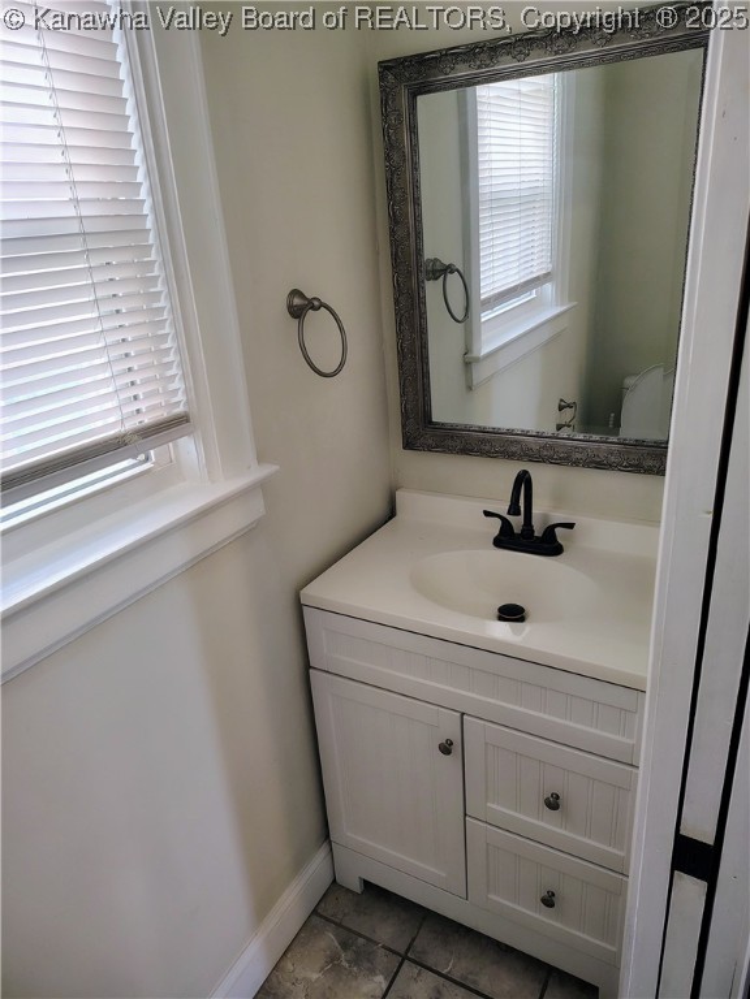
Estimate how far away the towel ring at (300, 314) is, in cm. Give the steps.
Edge pixels: (298, 289), (328, 379)
Physical size ≈ 19.4 cm
Size in the image = √((328 − 298)² + (379 − 289)²) = 95 px
Focal length ≈ 690 px
Distance from the camera = focal length × physical size ÷ size in the image = 690 × 19.4 ÷ 95 = 140.9 cm
